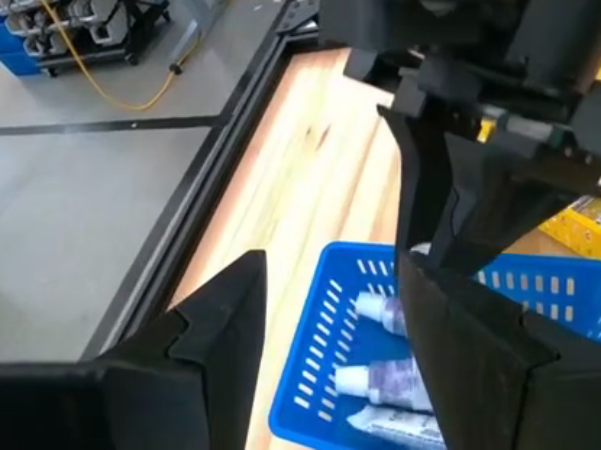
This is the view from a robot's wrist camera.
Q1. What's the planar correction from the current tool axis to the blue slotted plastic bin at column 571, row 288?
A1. 12.9cm to the right; 6.9cm down.

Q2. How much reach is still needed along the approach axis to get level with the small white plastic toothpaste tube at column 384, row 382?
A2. Roughly 11.1cm.

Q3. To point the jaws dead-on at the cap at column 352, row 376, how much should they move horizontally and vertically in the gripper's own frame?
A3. 2.3cm to the right; 13.5cm down.

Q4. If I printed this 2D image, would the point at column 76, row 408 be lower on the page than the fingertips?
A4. Yes.

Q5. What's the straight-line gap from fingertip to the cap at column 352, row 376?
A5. Roughly 18.2cm.

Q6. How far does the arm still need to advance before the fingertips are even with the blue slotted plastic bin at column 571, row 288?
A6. Roughly 10.7cm.

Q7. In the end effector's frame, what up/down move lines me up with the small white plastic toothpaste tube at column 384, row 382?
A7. 13.1cm down.

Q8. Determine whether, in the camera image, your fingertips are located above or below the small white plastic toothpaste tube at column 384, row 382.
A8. Above.

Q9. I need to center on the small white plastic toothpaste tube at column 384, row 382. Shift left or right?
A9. Right.

